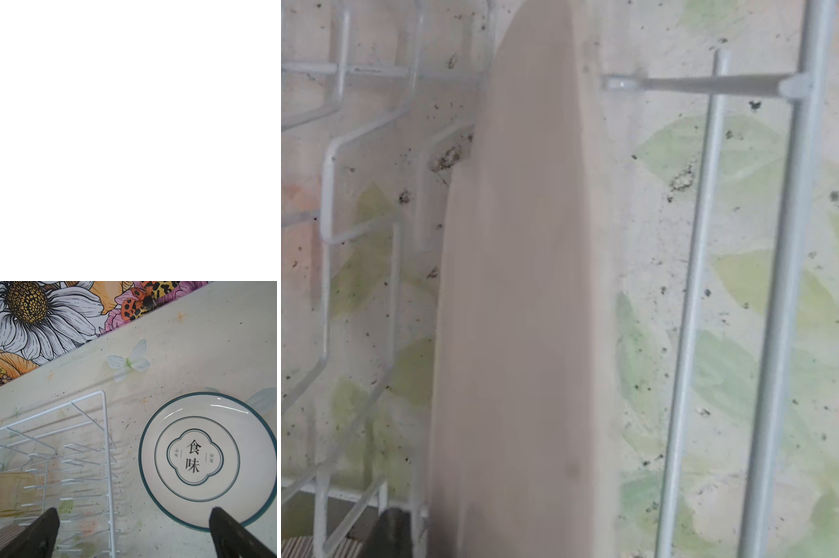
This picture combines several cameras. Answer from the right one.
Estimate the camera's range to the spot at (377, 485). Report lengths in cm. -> The camera is 25.4 centimetres from the spot at (377, 485).
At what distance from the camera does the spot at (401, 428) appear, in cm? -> Approximately 25.0 centimetres.
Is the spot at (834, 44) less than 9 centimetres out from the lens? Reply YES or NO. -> NO.
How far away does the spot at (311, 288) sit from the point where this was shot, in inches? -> 9.5 inches.
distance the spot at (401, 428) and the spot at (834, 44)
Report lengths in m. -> Approximately 0.205 metres.
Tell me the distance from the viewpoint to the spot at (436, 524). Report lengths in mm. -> Maybe 107 millimetres.
